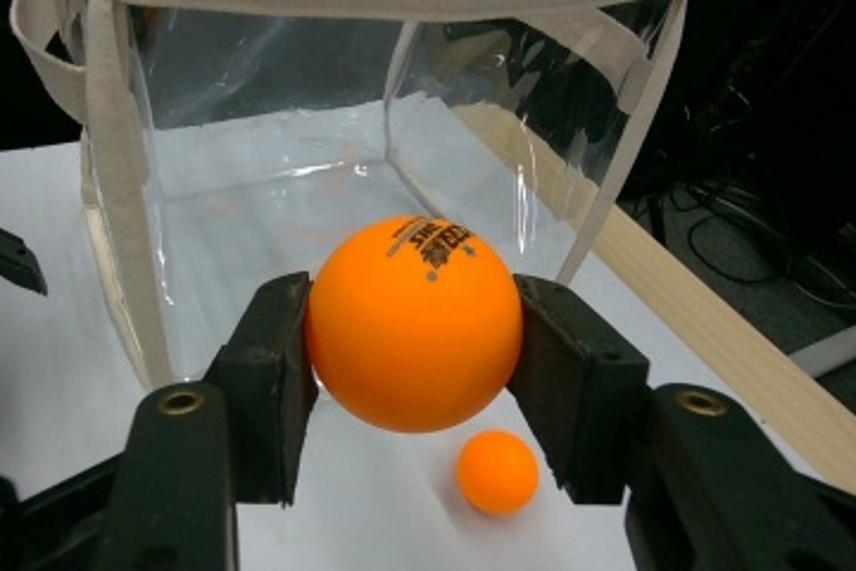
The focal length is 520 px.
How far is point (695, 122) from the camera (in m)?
1.546
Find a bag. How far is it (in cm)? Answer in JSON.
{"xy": [288, 120], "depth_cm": 46.3}
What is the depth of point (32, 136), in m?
1.063
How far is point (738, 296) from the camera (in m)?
1.374
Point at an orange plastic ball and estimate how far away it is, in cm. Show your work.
Location: (495, 465)
Edges: (498, 431), (498, 515)
Span in pixels = 515 - 431 = 84 px
Physical span ≈ 3.9 cm
Depth = focal length × physical span / span in pixels = 520 × 3.9 / 84 = 24.1 cm
